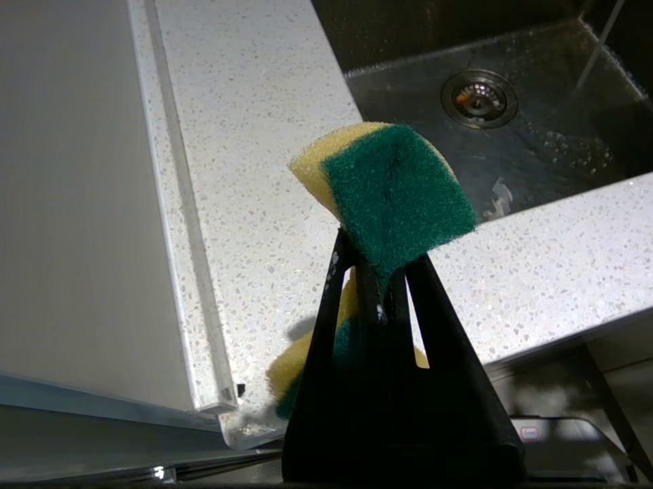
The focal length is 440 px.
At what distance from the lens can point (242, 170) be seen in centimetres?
29.4

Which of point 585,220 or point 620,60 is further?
point 620,60

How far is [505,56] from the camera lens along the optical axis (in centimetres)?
61.7

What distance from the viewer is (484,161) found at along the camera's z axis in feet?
1.752

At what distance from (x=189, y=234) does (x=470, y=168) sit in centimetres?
37.0

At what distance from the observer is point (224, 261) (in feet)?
0.873

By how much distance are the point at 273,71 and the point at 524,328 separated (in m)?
0.245

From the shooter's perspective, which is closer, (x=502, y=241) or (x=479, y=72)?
(x=502, y=241)

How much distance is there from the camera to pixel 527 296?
0.254 metres

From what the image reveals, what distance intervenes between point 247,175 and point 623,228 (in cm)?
24.4

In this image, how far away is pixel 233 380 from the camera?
0.233 meters

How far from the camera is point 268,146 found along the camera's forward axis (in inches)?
11.87

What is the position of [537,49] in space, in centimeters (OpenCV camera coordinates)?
(29.8, -27.7, 62.4)

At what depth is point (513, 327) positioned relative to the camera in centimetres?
24.5

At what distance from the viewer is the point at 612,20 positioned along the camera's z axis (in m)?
0.597

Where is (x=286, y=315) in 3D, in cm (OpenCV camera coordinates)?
(-2.2, 4.0, 24.8)

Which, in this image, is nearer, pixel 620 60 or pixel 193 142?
pixel 193 142

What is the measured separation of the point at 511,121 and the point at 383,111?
16.4 centimetres

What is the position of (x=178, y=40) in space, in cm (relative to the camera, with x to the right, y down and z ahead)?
(-11.5, -15.9, 35.0)

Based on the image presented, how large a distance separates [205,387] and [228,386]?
12 millimetres

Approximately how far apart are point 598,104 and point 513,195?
0.203 metres
